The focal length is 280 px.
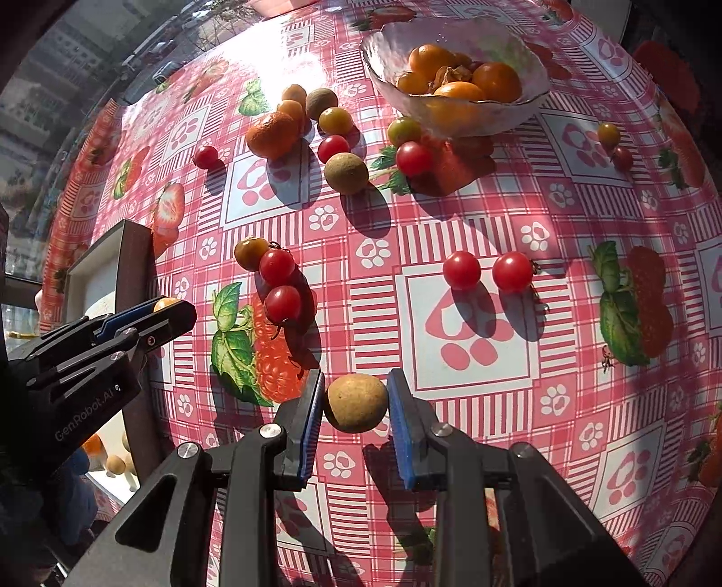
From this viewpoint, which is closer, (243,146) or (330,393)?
(330,393)

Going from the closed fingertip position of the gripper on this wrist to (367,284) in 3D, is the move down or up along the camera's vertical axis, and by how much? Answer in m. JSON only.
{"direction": "up", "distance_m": 0.050}

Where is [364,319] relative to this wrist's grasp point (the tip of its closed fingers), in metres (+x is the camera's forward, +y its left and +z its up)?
(0.025, -0.005, 0.030)

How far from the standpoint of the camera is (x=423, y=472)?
6.2cm

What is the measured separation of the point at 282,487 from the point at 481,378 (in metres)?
0.114

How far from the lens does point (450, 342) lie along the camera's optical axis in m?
0.141

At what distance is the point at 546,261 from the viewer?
131 millimetres

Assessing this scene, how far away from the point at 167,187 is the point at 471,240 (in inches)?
11.34

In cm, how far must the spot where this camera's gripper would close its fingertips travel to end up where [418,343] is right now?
4.1

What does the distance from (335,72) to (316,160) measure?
0.114 metres

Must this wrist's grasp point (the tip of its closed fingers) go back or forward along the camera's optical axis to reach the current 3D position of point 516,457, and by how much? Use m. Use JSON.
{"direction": "back", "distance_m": 0.072}

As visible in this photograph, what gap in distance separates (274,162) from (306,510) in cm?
25.3

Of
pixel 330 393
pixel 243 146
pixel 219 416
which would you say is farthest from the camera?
pixel 243 146

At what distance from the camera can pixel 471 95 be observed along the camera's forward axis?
120 mm

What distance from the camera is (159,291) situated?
0.205 metres

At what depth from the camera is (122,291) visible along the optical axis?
0.587 ft

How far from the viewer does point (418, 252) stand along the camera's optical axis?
15.2 centimetres

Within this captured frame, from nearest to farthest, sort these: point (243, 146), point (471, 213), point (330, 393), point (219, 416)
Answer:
1. point (330, 393)
2. point (471, 213)
3. point (219, 416)
4. point (243, 146)

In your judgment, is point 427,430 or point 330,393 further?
point 330,393

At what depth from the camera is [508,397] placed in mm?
129

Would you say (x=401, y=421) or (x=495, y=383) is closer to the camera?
(x=401, y=421)

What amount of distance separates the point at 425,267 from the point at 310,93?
6.30 inches

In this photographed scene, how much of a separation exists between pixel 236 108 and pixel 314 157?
14.4 cm

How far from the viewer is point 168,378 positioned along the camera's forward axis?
0.626ft

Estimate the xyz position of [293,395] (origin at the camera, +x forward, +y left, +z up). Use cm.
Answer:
(16.1, 3.7, -5.3)

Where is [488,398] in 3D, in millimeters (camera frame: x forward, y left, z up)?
(132, -72, -49)

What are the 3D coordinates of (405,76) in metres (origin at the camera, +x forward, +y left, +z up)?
(0.143, -0.036, 0.164)
